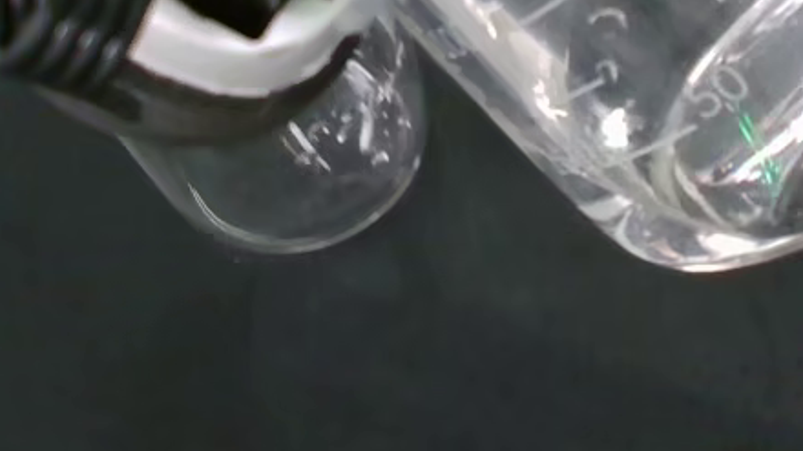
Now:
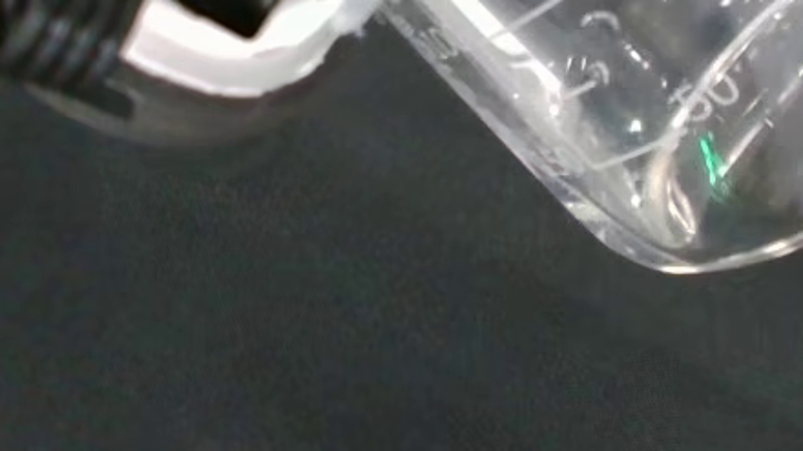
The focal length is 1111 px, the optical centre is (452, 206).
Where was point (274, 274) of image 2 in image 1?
[446, 443]
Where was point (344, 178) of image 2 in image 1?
[501, 334]
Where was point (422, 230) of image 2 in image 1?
[590, 375]
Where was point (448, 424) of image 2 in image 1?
out of view
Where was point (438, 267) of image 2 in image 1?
[614, 410]
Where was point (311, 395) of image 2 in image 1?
out of view
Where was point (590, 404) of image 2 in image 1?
out of view
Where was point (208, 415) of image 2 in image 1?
out of view
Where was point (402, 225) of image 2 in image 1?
[568, 372]
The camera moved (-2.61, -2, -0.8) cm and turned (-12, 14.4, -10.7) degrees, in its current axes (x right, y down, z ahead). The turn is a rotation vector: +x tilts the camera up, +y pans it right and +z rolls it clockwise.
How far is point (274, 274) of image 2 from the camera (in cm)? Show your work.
Same point in image 1: (446, 443)
Lens distortion: small
With the camera's turn undone = (446, 443) rotated by (12, -14.4, 10.7) degrees = (141, 179)
Disparity in x = 141 - 274 = -133 px
Pixels from centre = 141 - 452 = -311 px
Depth = (focal length * move right - pixels from centre * move ahead) / disparity = (1111 * (-2.61) - (-311) * (-0.8)) / (-133) = (-2899.71 - 248.8) / (-133) = -3148.51 / (-133) = 23.7 cm
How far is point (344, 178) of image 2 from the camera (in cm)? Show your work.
Same point in image 1: (501, 334)
Lens distortion: small
With the camera's turn undone = (501, 334) rotated by (12, -14.4, 10.7) degrees = (216, 81)
Disparity in x = 216 - 344 = -128 px
Pixels from centre = 216 - 452 = -236 px
Depth = (focal length * move right - pixels from centre * move ahead) / disparity = (1111 * (-2.61) - (-236) * (-0.8)) / (-128) = (-2899.71 - 188.8) / (-128) = -3088.51 / (-128) = 24.1 cm
